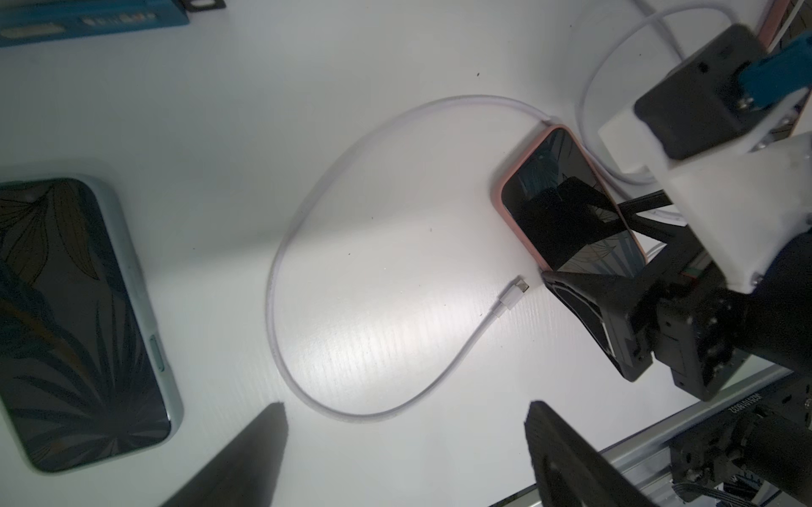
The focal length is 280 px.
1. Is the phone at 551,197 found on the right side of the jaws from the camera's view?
Yes.
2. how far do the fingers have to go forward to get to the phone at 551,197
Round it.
14 cm.
